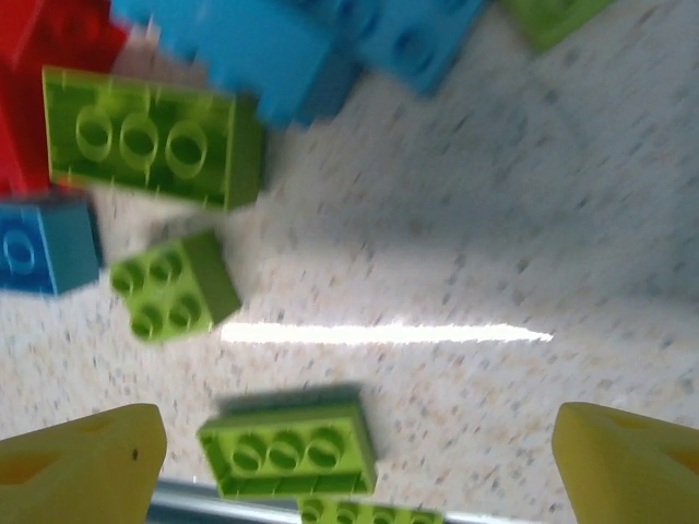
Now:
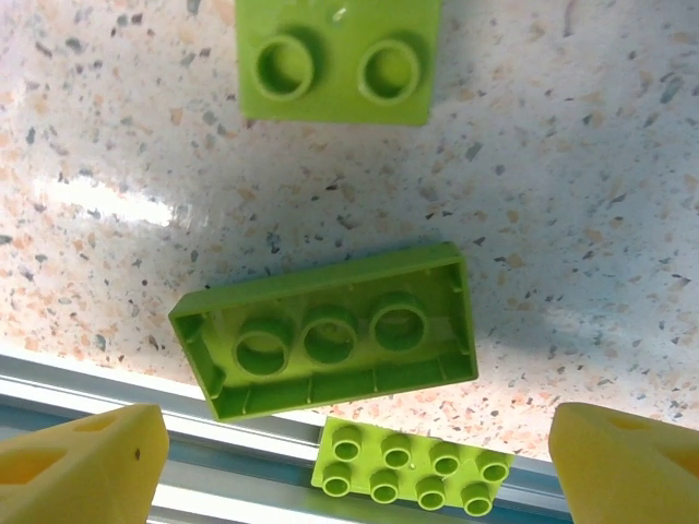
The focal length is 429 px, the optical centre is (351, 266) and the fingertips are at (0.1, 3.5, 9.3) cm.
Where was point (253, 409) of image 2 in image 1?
[244, 492]
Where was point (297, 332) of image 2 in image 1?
[267, 449]
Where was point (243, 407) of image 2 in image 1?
[237, 490]
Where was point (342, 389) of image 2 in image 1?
[293, 485]
